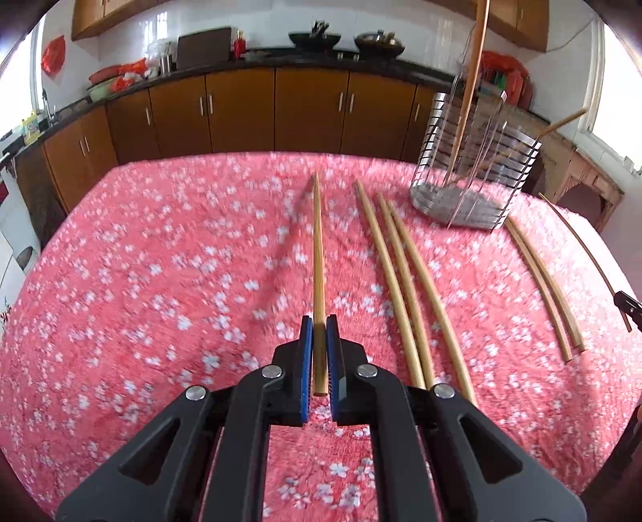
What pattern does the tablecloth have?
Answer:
It has small whitish flowers scattered over a pinkish-red background.
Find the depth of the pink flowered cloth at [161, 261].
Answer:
18.4 centimeters.
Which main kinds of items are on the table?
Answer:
Wooden sticks and a metal wire basket
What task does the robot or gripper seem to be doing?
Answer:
Picking up sticks to put in the wire basket
